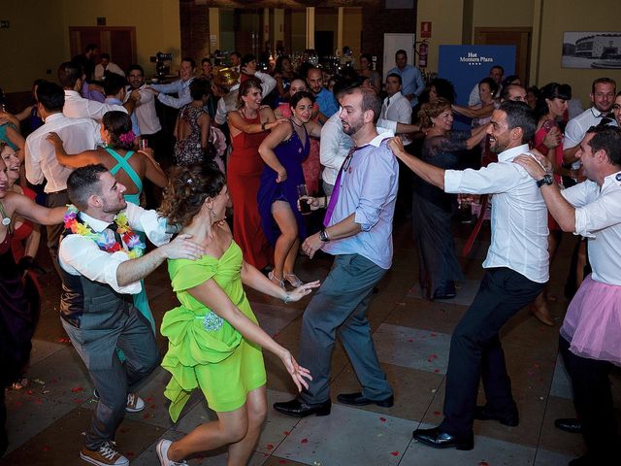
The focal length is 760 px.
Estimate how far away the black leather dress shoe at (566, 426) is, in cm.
403.9
